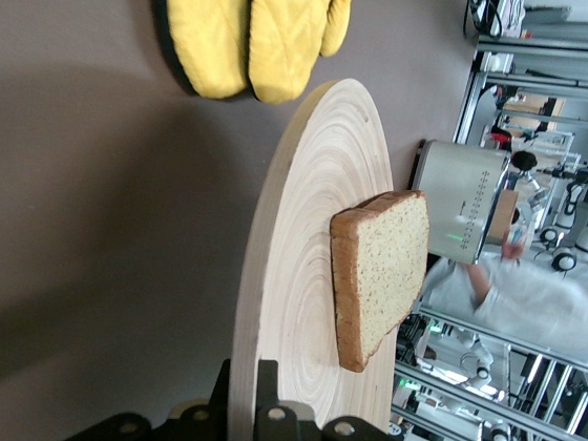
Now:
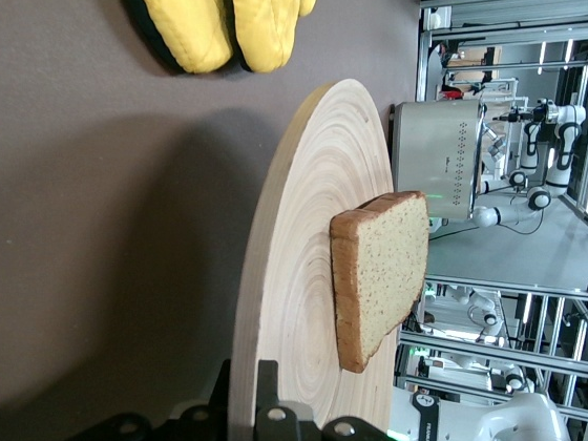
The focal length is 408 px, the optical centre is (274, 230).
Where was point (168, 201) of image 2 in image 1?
[166, 195]
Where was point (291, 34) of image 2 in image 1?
[306, 74]
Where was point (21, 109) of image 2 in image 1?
[61, 112]
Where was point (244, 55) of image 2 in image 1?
[254, 89]
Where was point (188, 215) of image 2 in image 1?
[181, 210]
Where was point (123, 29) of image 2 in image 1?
[154, 58]
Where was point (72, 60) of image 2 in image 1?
[108, 79]
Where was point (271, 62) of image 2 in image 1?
[280, 97]
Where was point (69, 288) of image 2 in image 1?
[70, 248]
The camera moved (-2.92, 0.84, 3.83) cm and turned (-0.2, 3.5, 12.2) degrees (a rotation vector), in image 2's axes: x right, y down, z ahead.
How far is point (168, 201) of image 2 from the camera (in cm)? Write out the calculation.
Same point in image 1: (166, 195)
Lens distortion: small
Corrected for the turn = (166, 195) rotated by (0.2, -3.5, -12.2) degrees = (134, 220)
Shift in x = 134 - 168 = -34 px
Pixels from centre = 134 - 274 = -140 px
Depth = (focal length * move right - pixels from centre * move ahead) / shift = (408 * (-2.92) - (-140) * 3.83) / (-34) = (-1191.36 - (-536.2)) / (-34) = -655.16 / (-34) = 19.3 cm
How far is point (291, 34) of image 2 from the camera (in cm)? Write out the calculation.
Same point in image 1: (306, 74)
Lens distortion: small
Corrected for the turn = (306, 74) rotated by (0.2, -3.5, -12.2) degrees = (247, 72)
Shift in x = 247 - 291 = -44 px
Pixels from centre = 247 - 274 = -27 px
Depth = (focal length * move right - pixels from centre * move ahead) / shift = (408 * (-2.92) - (-27) * 3.83) / (-44) = (-1191.36 - (-103.41)) / (-44) = -1087.95 / (-44) = 24.7 cm
